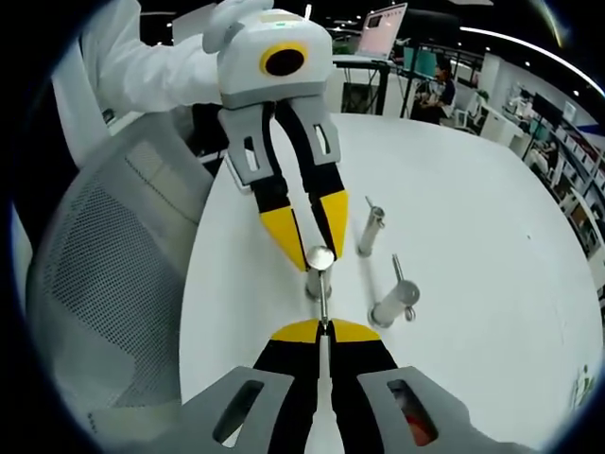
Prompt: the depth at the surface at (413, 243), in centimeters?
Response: About 22.7 centimeters from the camera.

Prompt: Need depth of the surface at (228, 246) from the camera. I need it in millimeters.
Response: Roughly 221 millimeters.

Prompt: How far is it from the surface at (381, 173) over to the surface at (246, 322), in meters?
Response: My estimate is 0.292 meters.

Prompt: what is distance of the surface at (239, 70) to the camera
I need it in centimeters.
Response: 8.1 centimeters.

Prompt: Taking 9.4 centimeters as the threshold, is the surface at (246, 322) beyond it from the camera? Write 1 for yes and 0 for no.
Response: 1

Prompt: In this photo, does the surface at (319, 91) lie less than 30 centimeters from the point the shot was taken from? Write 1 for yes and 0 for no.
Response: 1

